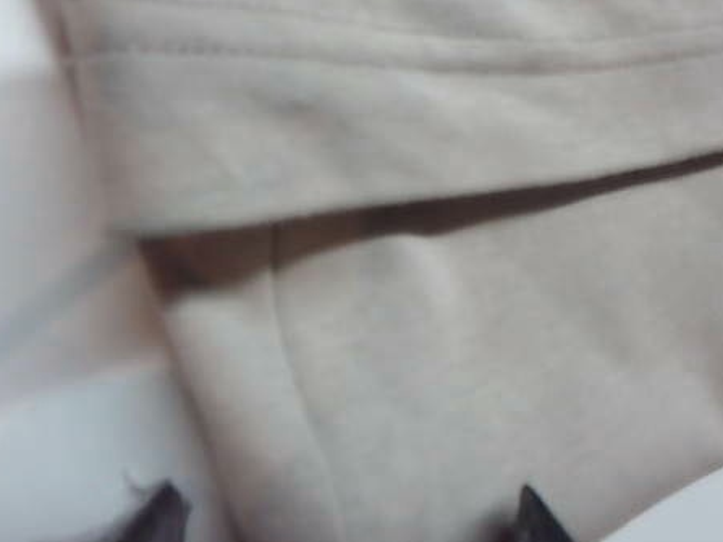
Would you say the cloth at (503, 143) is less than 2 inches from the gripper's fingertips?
No

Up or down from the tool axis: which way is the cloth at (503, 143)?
Up

